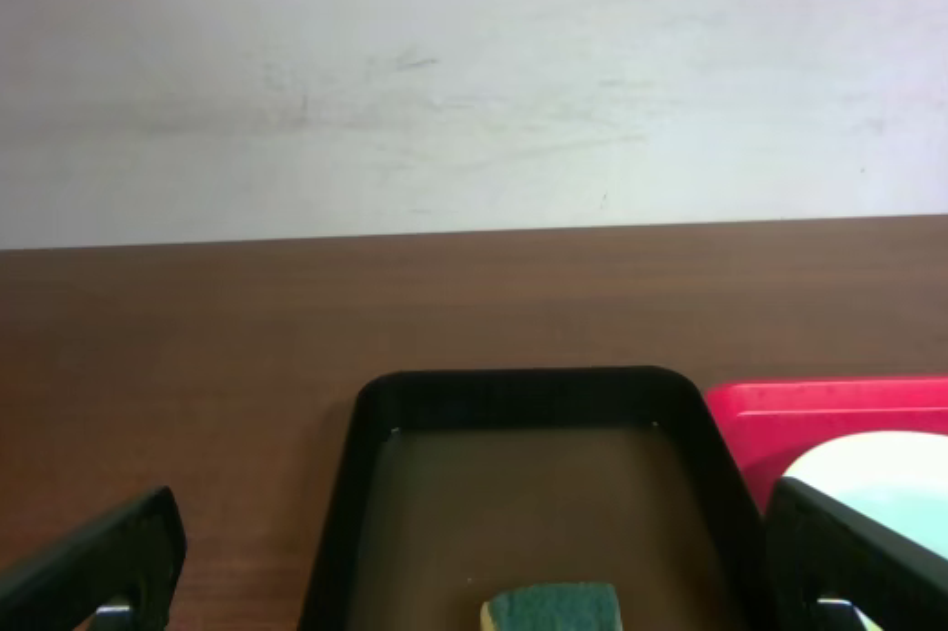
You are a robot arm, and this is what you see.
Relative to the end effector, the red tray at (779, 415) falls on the right.
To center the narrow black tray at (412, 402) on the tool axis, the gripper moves 4.0 cm left and 13.6 cm down.
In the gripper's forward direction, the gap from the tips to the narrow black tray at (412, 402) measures 22.2 cm.
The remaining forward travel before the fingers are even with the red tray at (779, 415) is 22.4 cm.
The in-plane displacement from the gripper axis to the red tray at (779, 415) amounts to 18.5 cm right and 14.7 cm down.
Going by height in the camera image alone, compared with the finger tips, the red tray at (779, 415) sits higher.
